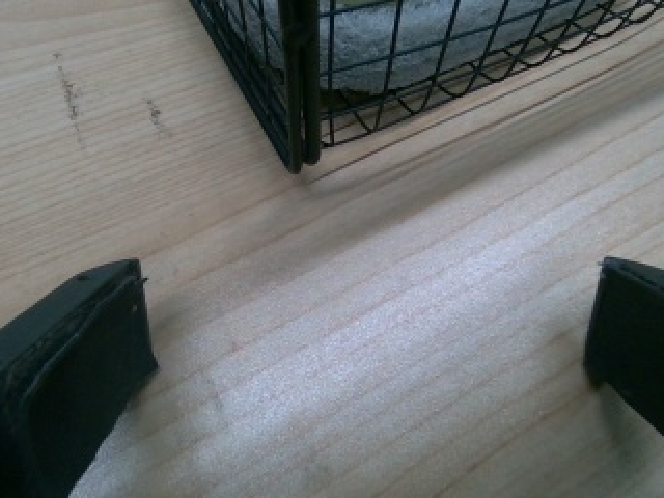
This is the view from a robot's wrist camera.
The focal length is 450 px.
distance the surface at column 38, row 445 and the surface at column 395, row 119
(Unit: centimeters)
Roughly 11 centimeters

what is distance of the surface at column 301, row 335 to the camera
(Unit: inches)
Roughly 4 inches

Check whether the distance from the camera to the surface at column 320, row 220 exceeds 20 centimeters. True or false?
False

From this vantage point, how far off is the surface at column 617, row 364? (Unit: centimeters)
Roughly 8 centimeters

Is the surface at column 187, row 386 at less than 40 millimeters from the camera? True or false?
False

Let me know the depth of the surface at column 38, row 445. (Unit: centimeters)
Roughly 6 centimeters

